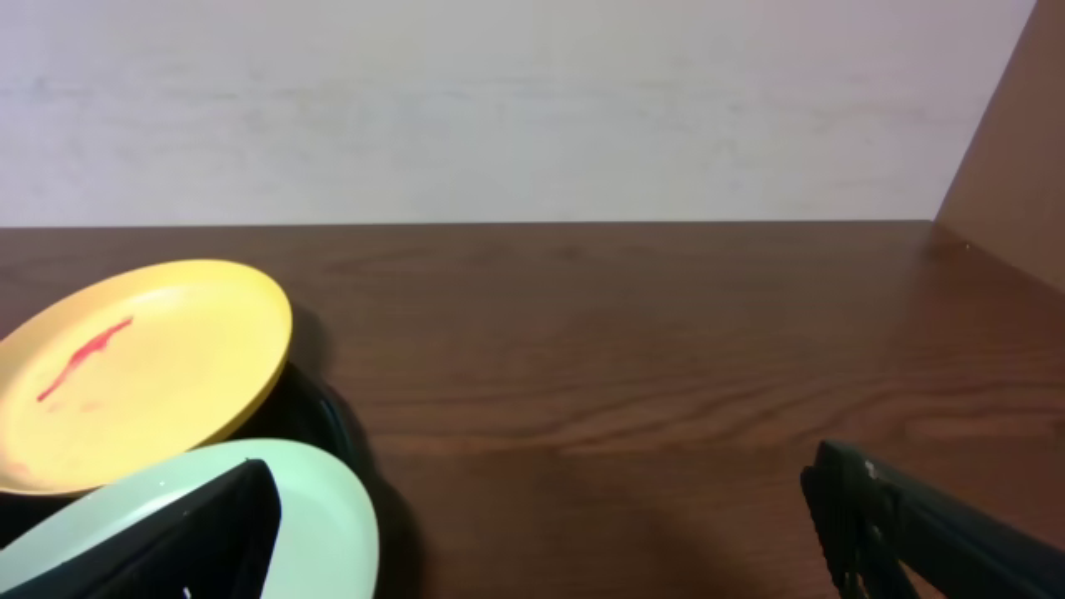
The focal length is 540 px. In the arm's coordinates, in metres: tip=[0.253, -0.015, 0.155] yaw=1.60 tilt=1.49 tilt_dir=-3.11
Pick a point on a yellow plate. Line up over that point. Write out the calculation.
Yellow plate: at (143, 366)
Going straight down, the gripper lands: below the image
Offset right in the image: about -0.245 m
Offset up in the image: about 0.209 m
Image right, in the arm's axes = (cos(yaw), sin(yaw)) = (cos(1.60), sin(1.60)) = (-0.029, 1.000)
Image up, in the arm's axes = (-sin(yaw), cos(yaw)) = (-1.000, -0.029)
Move = offset right * image right + offset up * image up = -0.245 * (-0.029, 1.000) + 0.209 * (-1.000, -0.029) = (-0.202, -0.251) m
Goal = tip + move = (0.253, -0.015) + (-0.202, -0.251) = (0.051, -0.266) m
Length of the move = sqrt((-0.202)^2 + (-0.251)^2) = 0.322 m
Lined up already (within 0.02 m)? 0.322 >= 0.02, so no
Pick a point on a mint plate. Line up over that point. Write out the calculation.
Mint plate: at (317, 516)
Going straight down, the gripper lands: below the image
Offset right in the image: about -0.098 m
Offset up in the image: about 0.105 m
Image right, in the arm's axes = (cos(yaw), sin(yaw)) = (cos(1.60), sin(1.60)) = (-0.029, 1.000)
Image up, in the arm's axes = (-sin(yaw), cos(yaw)) = (-1.000, -0.029)
Move = offset right * image right + offset up * image up = -0.098 * (-0.029, 1.000) + 0.105 * (-1.000, -0.029) = (-0.102, -0.101) m
Goal = tip + move = (0.253, -0.015) + (-0.102, -0.101) = (0.151, -0.116) m
Length of the move = sqrt((-0.102)^2 + (-0.101)^2) = 0.144 m
Lined up already (within 0.02 m)? 0.144 >= 0.02, so no
